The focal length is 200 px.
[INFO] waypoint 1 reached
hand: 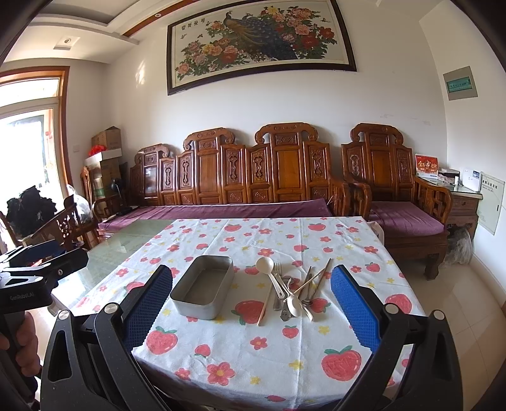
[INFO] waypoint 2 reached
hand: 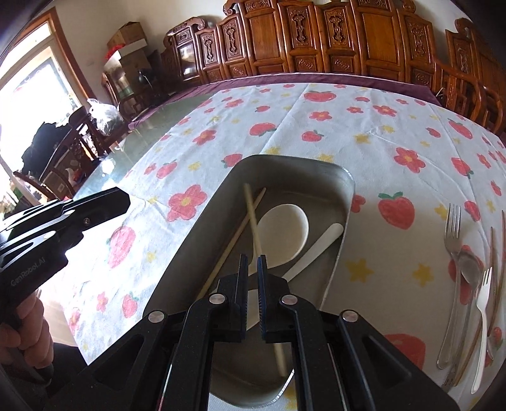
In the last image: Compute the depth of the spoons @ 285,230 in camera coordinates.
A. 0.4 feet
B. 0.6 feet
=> B.
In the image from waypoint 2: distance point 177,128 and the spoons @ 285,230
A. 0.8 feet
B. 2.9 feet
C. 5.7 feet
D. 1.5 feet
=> D.
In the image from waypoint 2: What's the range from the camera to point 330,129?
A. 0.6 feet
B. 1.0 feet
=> B.
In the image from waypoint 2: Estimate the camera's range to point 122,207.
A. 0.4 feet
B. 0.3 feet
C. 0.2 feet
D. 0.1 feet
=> A.
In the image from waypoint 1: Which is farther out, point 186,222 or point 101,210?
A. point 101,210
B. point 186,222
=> A.
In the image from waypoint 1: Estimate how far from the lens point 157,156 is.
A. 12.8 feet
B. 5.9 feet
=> B.
